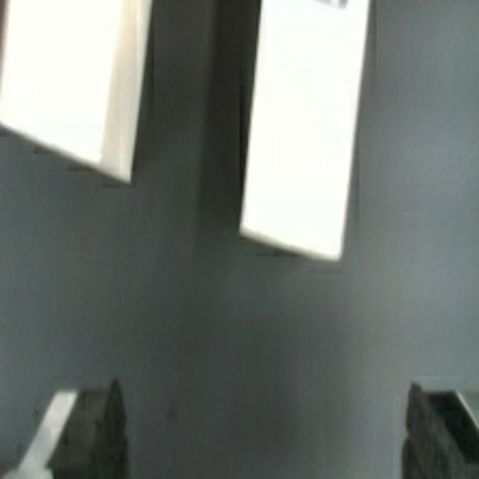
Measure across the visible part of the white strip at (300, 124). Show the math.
Real size ≈ 3.0 cm
Edge pixels: (254, 119), (354, 130)
Size in pixels = √((354 − 254)² + (130 − 119)²) = 101 px
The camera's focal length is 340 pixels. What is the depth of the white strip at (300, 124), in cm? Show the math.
Depth = focal length × real size ÷ size in pixels = 340 × 3.0 ÷ 101 = 10.1 cm
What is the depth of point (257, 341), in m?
0.131
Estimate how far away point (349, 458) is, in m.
0.132
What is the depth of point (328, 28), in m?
0.100
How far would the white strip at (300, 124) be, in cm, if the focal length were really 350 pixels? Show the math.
Depth = focal length × real size ÷ size in pixels = 350 × 3.0 ÷ 101 = 10.4 cm
